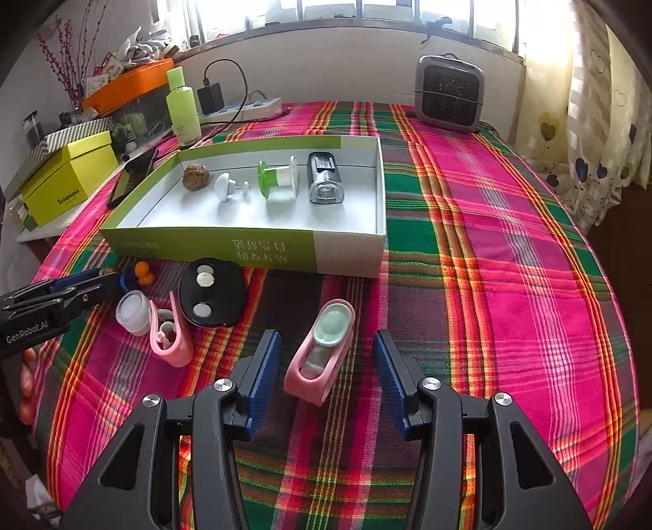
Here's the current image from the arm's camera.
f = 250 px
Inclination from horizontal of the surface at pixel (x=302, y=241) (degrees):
89
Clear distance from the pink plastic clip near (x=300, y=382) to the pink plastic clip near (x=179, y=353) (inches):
2
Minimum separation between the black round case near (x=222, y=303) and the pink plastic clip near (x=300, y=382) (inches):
2
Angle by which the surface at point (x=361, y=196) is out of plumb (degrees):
89
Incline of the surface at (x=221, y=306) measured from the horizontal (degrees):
36
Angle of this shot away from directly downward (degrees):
41
